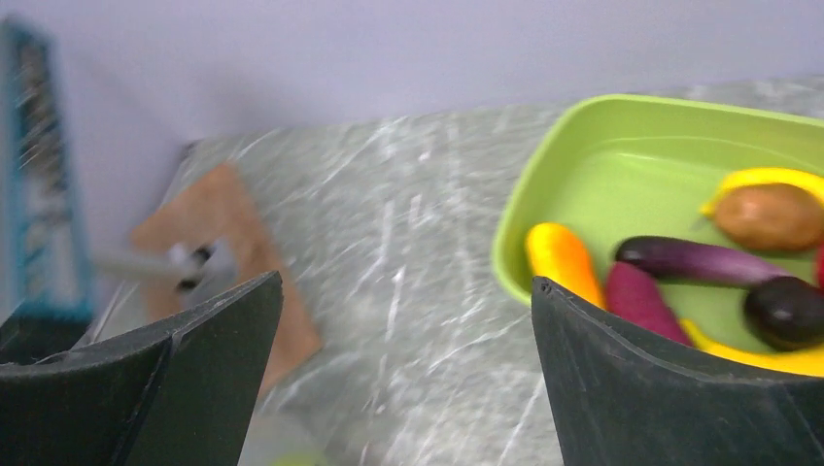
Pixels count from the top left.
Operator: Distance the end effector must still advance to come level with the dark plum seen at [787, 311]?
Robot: 9.2 cm
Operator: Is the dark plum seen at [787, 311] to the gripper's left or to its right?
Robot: right
